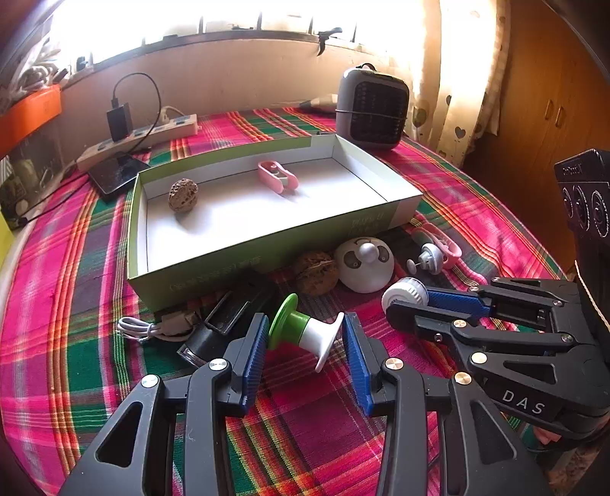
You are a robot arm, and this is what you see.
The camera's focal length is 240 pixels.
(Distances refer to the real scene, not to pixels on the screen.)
Euclidean distance pixel 434,206 to pixel 372,62 - 23in
distance pixel 425,220 to pixel 163,340 - 10in
pixel 163,340 camera range - 5in
pixel 136,195 behind pixel 132,285 (depth) - 2in
